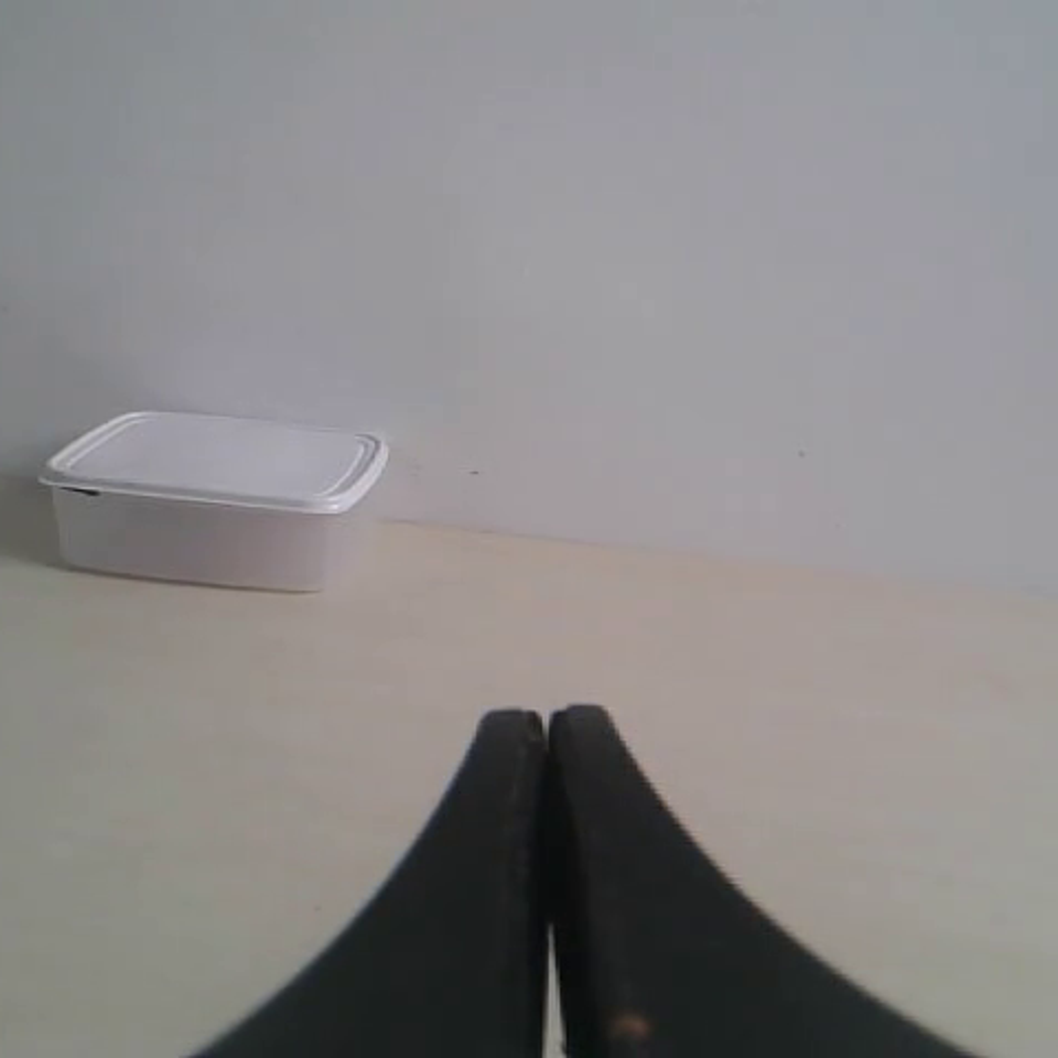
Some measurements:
the container length: 7.3 inches
estimated depth of the container: 24.5 inches
